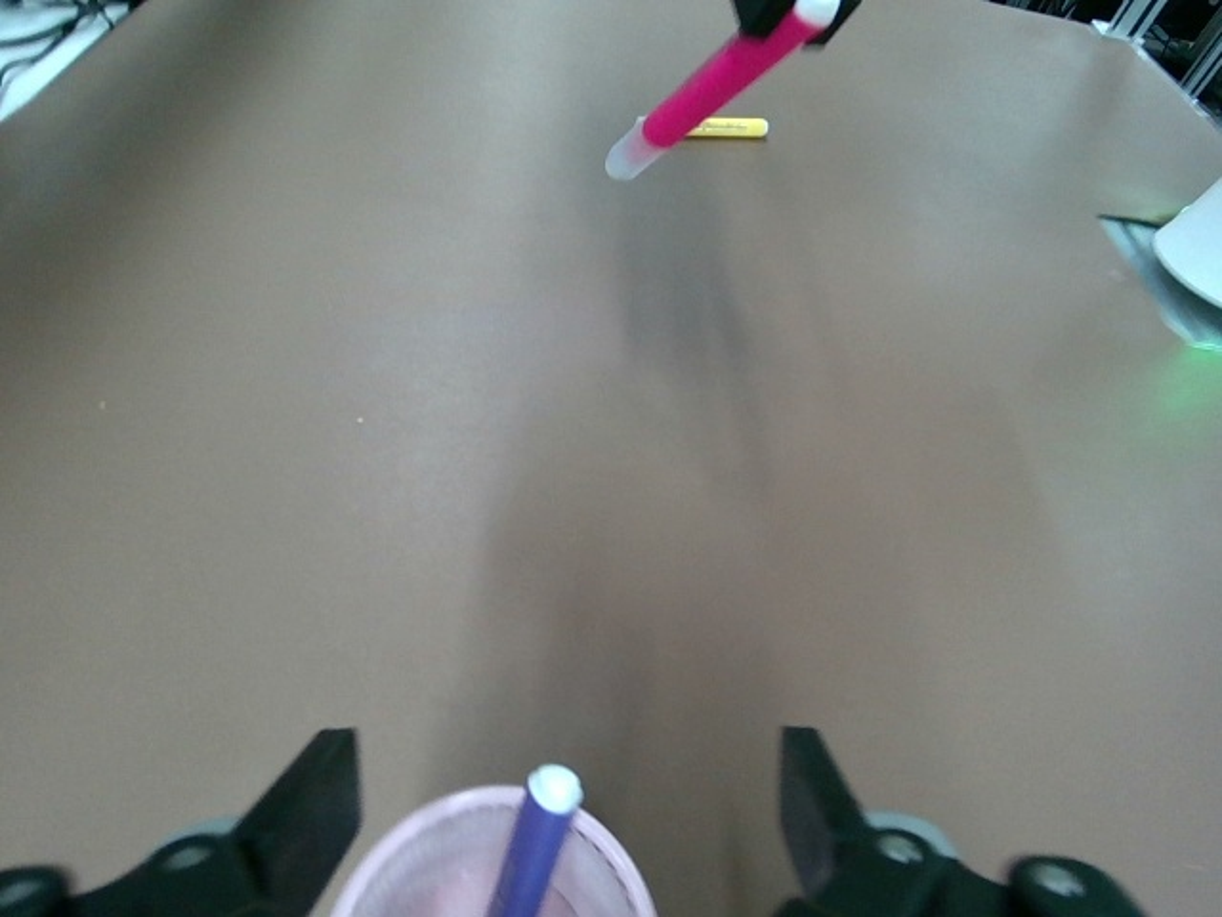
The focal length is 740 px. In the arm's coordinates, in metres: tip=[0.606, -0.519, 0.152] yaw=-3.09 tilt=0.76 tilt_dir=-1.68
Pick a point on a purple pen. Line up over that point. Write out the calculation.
Purple pen: at (537, 849)
Spot straight below the gripper: (565, 765)
Offset right in the picture ~ -0.005 m
Offset up in the picture ~ -0.017 m
Picture right, in the arm's axes = (cos(yaw), sin(yaw)) = (cos(-3.09), sin(-3.09)) = (-0.999, -0.052)
Picture up, in the arm's axes = (-sin(yaw), cos(yaw)) = (0.052, -0.999)
Move = offset right * picture right + offset up * picture up = -0.005 * (-0.999, -0.052) + (-0.017) * (0.052, -0.999) = (0.004, 0.017) m
New position = tip + move = (0.606, -0.519) + (0.004, 0.017) = (0.610, -0.502) m
Distance to move = sqrt(0.004**2 + 0.017**2) = 0.017 m
Already lined up (within 0.02 m)? 0.017 < 0.02, so yes
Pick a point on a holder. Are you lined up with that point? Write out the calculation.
Holder: at (411, 870)
Spot straight below the gripper: (565, 765)
Offset right in the picture ~ -0.040 m
Offset up in the picture ~ -0.011 m
Picture right, in the arm's axes = (cos(yaw), sin(yaw)) = (cos(-3.09), sin(-3.09)) = (-0.999, -0.052)
Picture up, in the arm's axes = (-sin(yaw), cos(yaw)) = (0.052, -0.999)
Move = offset right * picture right + offset up * picture up = -0.040 * (-0.999, -0.052) + (-0.011) * (0.052, -0.999) = (0.039, 0.013) m
New position = tip + move = (0.606, -0.519) + (0.039, 0.013) = (0.645, -0.506) m
Distance to move = sqrt(0.039**2 + 0.013**2) = 0.041 m
Lined up (within 0.02 m)? 0.041 >= 0.02, so no
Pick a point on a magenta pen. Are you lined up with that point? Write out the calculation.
Magenta pen: at (713, 92)
Spot straight below the gripper: (565, 765)
Offset right in the picture ~ 0.051 m
Offset up in the picture ~ 0.265 m
Picture right, in the arm's axes = (cos(yaw), sin(yaw)) = (cos(-3.09), sin(-3.09)) = (-0.999, -0.052)
Picture up, in the arm's axes = (-sin(yaw), cos(yaw)) = (0.052, -0.999)
Move = offset right * picture right + offset up * picture up = 0.051 * (-0.999, -0.052) + 0.265 * (0.052, -0.999) = (-0.037, -0.267) m
New position = tip + move = (0.606, -0.519) + (-0.037, -0.267) = (0.569, -0.786) m
Distance to move = sqrt((-0.037)**2 + (-0.267)**2) = 0.270 m
Lined up (within 0.02 m)? 0.270 >= 0.02, so no
